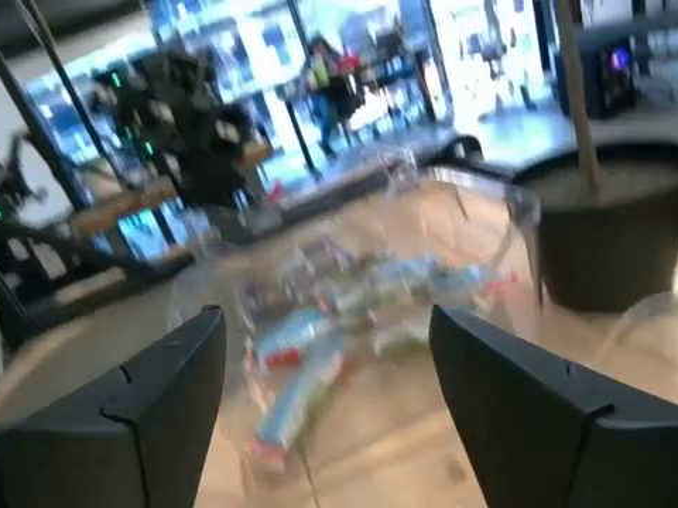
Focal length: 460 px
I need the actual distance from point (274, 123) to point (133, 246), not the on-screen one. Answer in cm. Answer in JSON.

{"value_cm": 320.2}

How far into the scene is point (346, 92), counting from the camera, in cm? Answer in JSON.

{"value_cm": 454.1}

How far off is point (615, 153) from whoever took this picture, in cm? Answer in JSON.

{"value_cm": 37.3}

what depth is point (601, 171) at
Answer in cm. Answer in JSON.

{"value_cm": 36.2}

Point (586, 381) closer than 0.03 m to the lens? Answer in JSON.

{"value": false}

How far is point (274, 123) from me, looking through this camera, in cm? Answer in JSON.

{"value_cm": 462.0}

